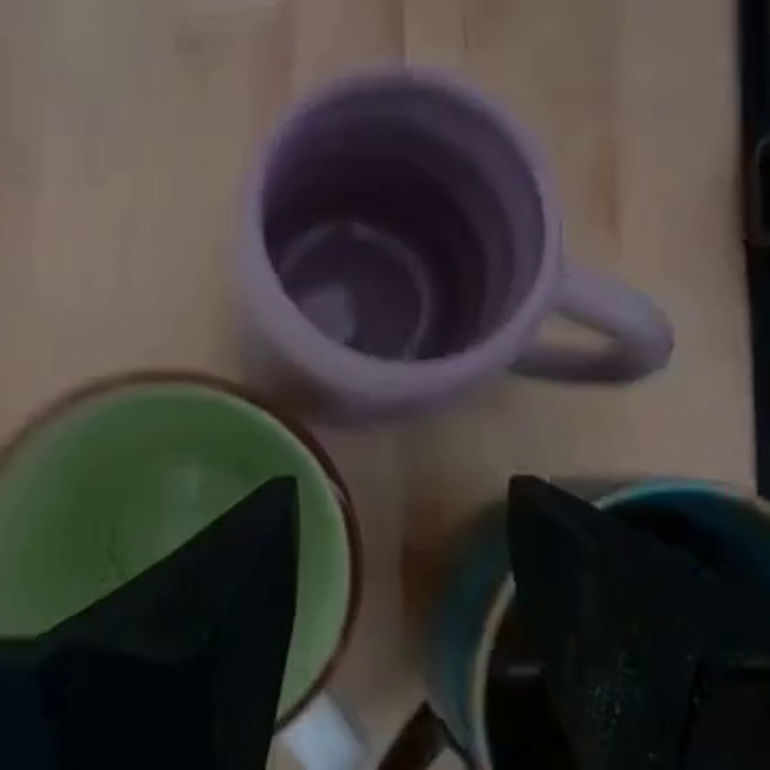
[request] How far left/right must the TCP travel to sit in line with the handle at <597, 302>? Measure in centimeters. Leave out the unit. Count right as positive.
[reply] 5.5
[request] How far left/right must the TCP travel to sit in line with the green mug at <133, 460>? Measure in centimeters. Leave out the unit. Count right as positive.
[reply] -6.2
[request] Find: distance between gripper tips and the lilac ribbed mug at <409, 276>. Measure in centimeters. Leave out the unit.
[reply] 16.1
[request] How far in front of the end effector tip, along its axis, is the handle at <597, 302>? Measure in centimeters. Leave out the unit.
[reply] 8.2
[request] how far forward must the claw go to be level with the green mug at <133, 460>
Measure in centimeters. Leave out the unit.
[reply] 5.3
